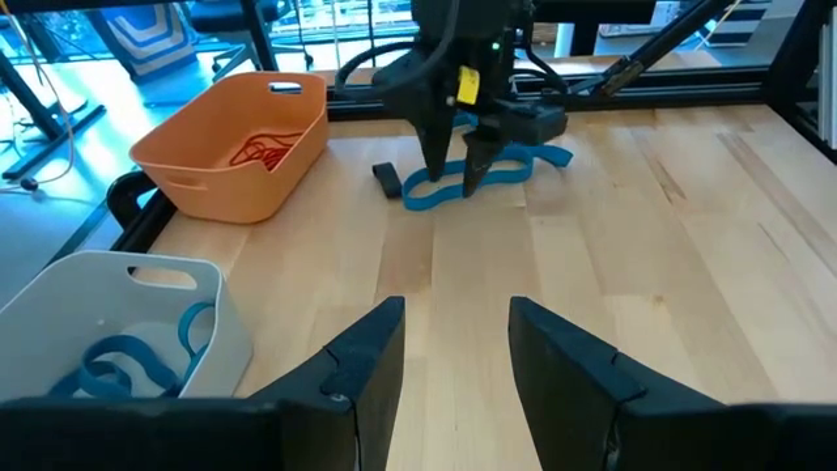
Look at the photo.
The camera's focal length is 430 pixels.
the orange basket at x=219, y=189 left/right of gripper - left
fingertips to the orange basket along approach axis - 29 cm
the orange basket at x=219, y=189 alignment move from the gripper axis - 20 cm to the left / 3 cm down
